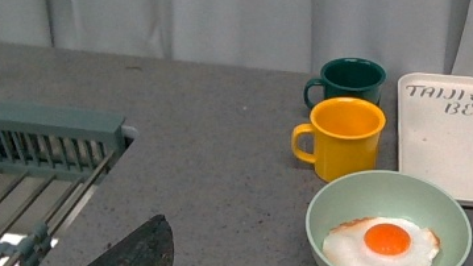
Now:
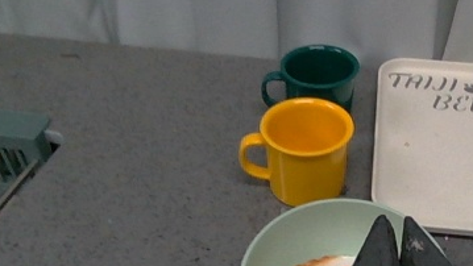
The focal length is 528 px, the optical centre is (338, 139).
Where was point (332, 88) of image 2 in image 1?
[364, 91]
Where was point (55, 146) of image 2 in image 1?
[130, 140]
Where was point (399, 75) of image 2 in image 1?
[415, 87]
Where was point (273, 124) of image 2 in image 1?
[320, 115]
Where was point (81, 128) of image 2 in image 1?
[151, 125]
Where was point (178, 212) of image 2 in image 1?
[241, 188]
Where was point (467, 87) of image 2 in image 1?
[472, 97]
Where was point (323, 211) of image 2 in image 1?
[365, 179]
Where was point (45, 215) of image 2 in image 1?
[133, 188]
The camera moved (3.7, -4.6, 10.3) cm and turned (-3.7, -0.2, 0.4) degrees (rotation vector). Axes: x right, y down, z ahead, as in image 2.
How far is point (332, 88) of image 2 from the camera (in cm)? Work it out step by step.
In image 1: (364, 91)
Lens distortion: small
With the camera's turn undone = (364, 91) rotated by (3.7, 0.2, -0.4) degrees = (366, 56)
Parallax in x = 366 − 332 = 34 px
Pixels from centre = 366 − 338 = 28 px
Depth = (focal length × move right − pixels from centre × move ahead) / parallax = (528 × 3.7 − 28 × 10.3) / 34 = (1953.6 − 288.4) / 34 = 1665.2 / 34 = 49.0 cm
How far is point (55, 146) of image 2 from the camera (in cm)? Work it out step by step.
In image 1: (130, 140)
Lens distortion: small
With the camera's turn undone = (130, 140) rotated by (3.7, 0.2, -0.4) degrees = (132, 107)
Parallax in x = 132 − 55 = 77 px
Pixels from centre = 132 − 338 = -206 px
Depth = (focal length × move right − pixels from centre × move ahead) / parallax = (528 × 3.7 − (-206) × 10.3) / 77 = (1953.6 − (-2121.8)) / 77 = 4075.4 / 77 = 52.9 cm
